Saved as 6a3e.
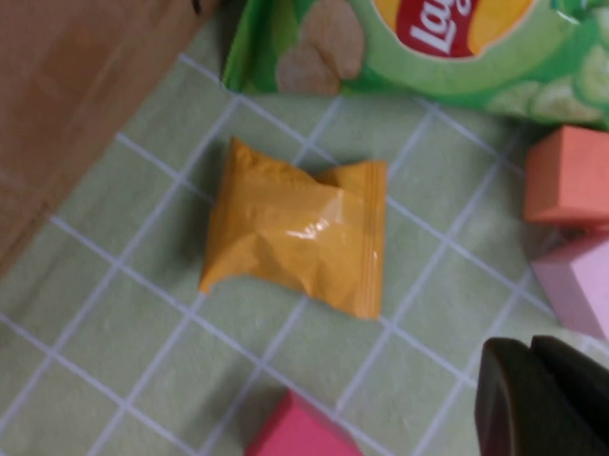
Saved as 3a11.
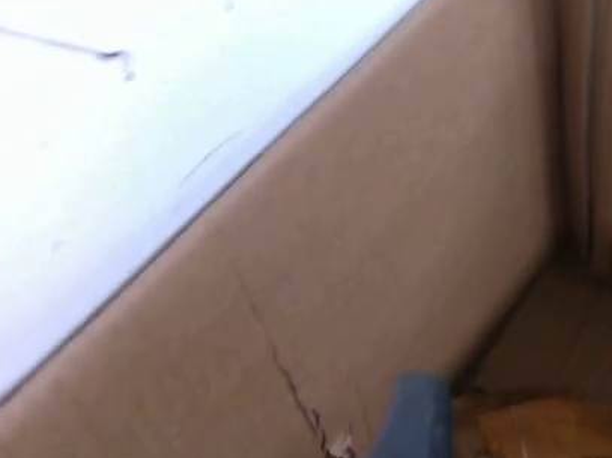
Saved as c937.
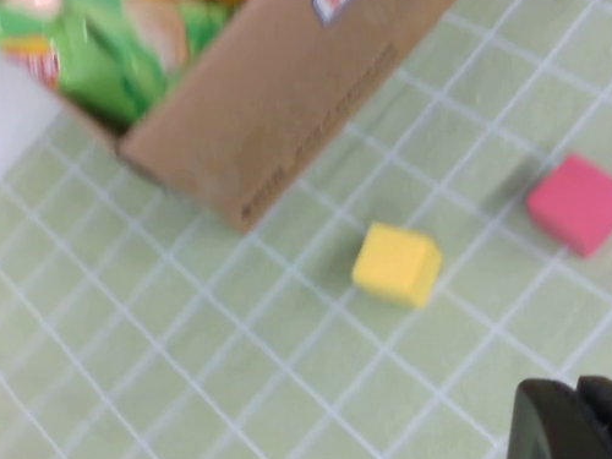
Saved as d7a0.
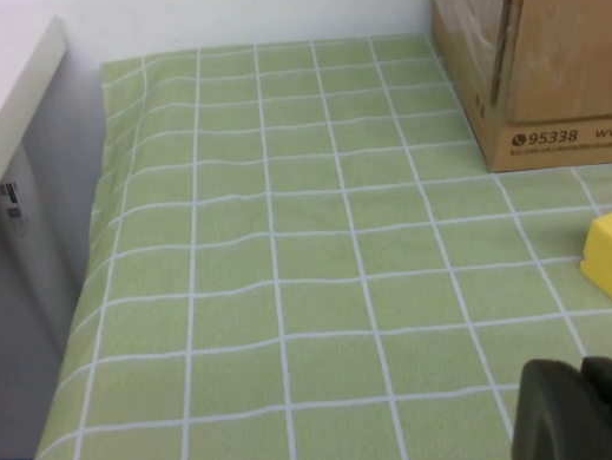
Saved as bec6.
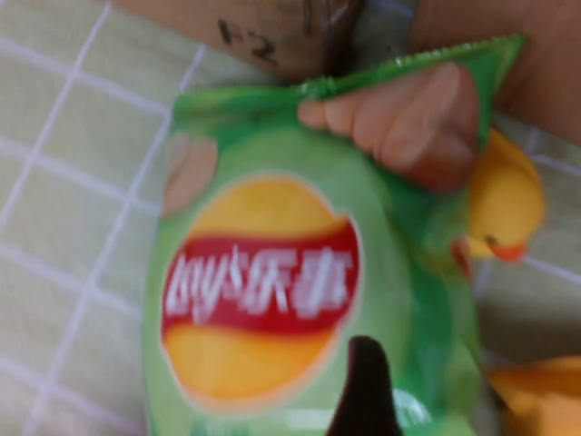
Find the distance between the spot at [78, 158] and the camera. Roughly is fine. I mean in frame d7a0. It's about 72 centimeters away.
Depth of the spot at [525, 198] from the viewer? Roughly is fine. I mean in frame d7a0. Roughly 45 centimeters from the viewpoint.
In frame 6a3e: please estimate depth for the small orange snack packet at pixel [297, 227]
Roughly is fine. It's about 25 centimeters away.
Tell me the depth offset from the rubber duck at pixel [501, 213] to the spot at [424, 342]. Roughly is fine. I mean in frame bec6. Roughly -4 centimeters.
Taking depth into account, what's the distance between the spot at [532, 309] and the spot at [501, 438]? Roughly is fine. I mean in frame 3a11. That's roughly 11 centimeters.
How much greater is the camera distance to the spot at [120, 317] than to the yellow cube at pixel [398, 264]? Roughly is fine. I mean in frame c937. The gap is 10 centimeters.
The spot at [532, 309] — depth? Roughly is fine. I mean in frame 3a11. It's 50 centimeters away.
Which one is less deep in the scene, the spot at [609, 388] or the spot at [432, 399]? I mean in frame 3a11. The spot at [432, 399], I think.
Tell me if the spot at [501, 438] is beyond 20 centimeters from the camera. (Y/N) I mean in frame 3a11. Y
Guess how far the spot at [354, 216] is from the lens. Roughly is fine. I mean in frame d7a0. Somewhere near 44 centimeters.
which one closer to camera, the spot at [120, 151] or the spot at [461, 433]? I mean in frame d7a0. the spot at [461, 433]
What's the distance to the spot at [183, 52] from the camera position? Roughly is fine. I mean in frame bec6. Roughly 24 centimeters from the viewpoint.
